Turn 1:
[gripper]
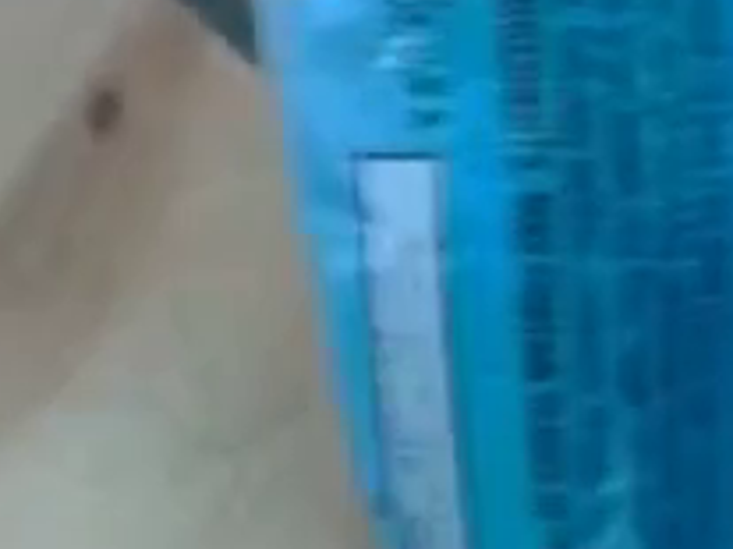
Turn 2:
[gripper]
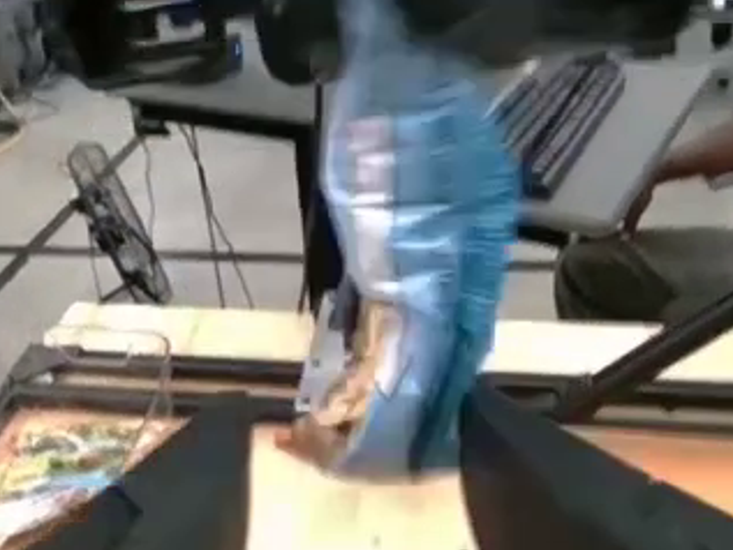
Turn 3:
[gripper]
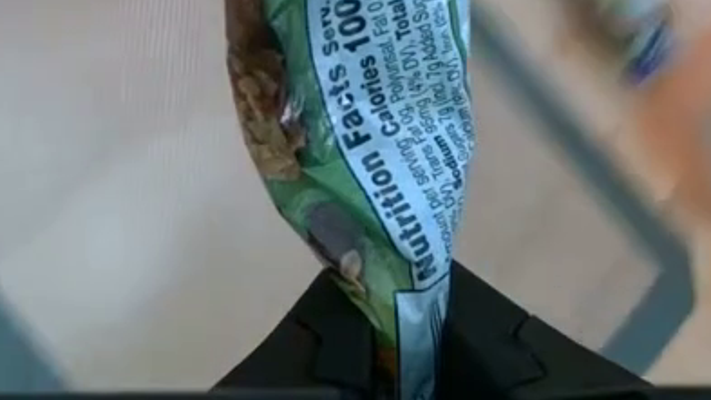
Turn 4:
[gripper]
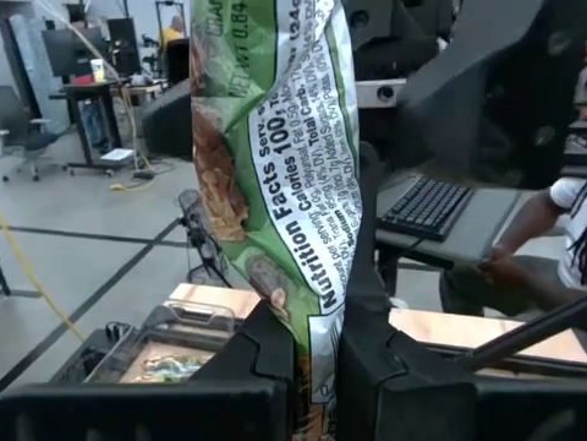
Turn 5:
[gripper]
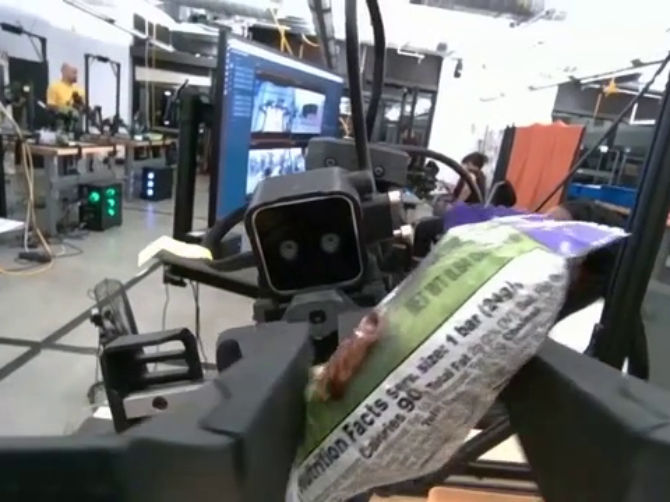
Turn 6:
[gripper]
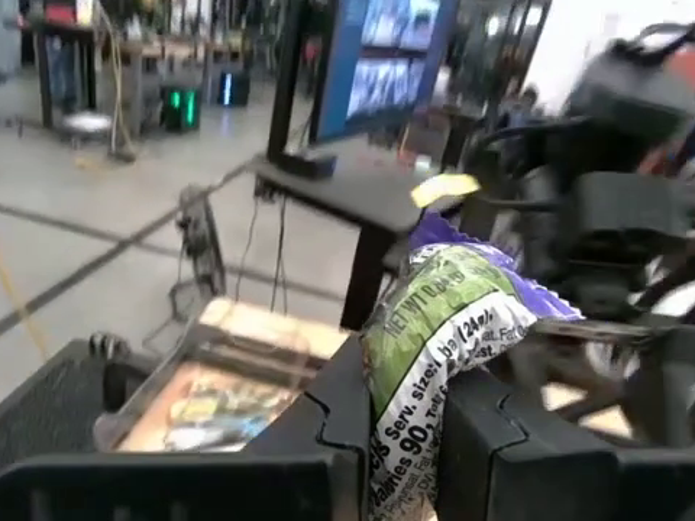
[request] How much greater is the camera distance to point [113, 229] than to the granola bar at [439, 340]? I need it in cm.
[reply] Relative to the camera, point [113, 229] is deeper than the granola bar at [439, 340] by 270.0 cm.
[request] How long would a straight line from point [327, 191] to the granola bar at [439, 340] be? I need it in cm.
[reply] The vector from point [327, 191] to the granola bar at [439, 340] has a length of 104.3 cm.
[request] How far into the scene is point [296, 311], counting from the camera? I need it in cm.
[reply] The z-distance from the camera to point [296, 311] is 236.3 cm.
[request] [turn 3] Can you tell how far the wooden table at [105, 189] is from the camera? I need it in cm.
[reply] The camera sees the wooden table at [105, 189] at a depth of 24.4 cm.
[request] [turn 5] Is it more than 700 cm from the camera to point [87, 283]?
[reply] Nope.
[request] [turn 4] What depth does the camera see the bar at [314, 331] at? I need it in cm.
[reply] The distance from the camera to the bar at [314, 331] is 7.7 cm.
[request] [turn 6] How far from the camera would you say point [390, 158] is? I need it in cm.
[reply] Relative to the camera, point [390, 158] sits at a depth of 148.3 cm.
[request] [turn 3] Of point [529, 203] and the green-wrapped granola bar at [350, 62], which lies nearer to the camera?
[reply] Measured from the camera, the closer of point [529, 203] and the green-wrapped granola bar at [350, 62] is the green-wrapped granola bar at [350, 62].
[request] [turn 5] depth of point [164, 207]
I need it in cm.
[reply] Point [164, 207] sits 564.3 cm from the camera.
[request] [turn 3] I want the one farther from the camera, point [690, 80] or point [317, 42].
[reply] Ranking point [690, 80] and point [317, 42] by depth, the farther comes out as point [690, 80].
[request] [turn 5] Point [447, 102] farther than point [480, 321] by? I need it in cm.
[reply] Point [447, 102] is farther from the camera than point [480, 321] by 538.6 cm.
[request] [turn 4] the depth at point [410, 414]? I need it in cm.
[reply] Measured from the camera, point [410, 414] is 5.0 cm away.
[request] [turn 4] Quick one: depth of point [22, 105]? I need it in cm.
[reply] The photo places point [22, 105] at a depth of 397.7 cm.
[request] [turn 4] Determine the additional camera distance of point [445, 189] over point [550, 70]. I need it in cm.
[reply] The distance from the camera to point [445, 189] exceeds that to point [550, 70] by 93.3 cm.
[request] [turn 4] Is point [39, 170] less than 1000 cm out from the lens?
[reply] Yep.
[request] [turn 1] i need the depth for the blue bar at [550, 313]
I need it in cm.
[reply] Along the camera's viewing axis, the blue bar at [550, 313] is 7.2 cm out.
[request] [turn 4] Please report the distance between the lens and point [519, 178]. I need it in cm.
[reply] Along the camera's viewing axis, point [519, 178] is 13.2 cm out.
